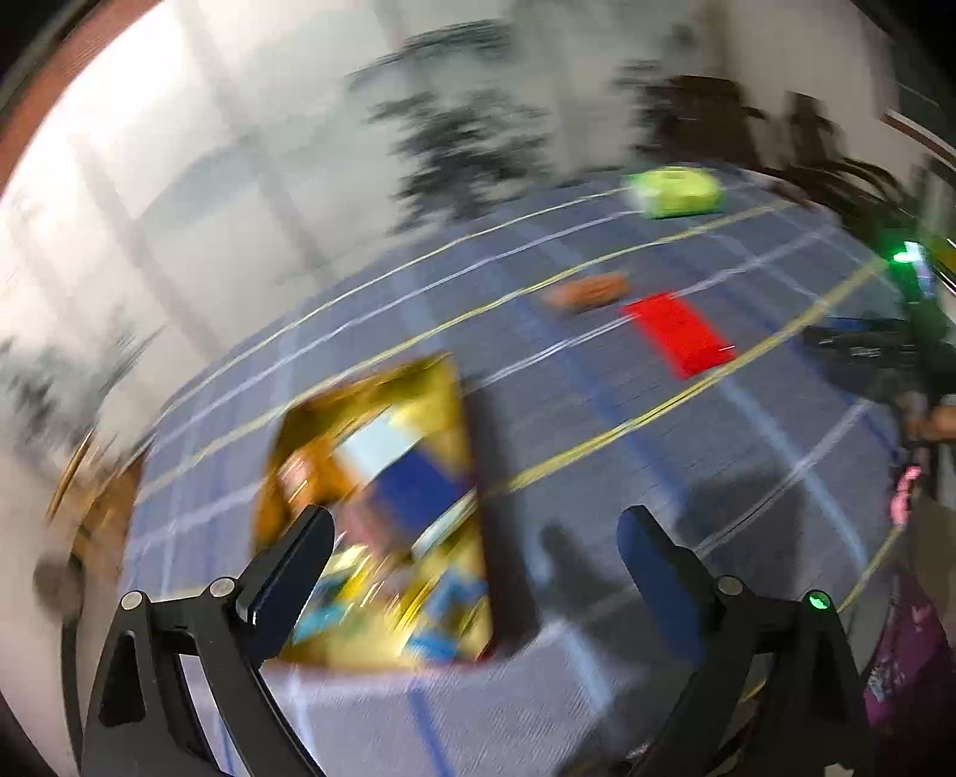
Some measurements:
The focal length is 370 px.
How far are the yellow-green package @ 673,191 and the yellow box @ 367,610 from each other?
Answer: Around 24 in.
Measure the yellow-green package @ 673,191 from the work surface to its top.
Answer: It's 2 in tall.
